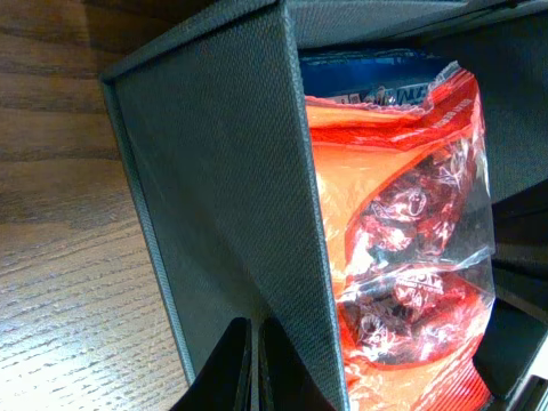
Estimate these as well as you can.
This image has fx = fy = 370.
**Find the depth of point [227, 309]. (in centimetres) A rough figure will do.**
11 cm.

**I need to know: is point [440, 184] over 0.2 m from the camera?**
No.

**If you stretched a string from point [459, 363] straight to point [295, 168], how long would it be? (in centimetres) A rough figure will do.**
12 cm.

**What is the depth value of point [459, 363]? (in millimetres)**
141 mm.

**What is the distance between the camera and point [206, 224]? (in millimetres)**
100 mm.

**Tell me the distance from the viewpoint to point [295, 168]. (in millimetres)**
70 mm.

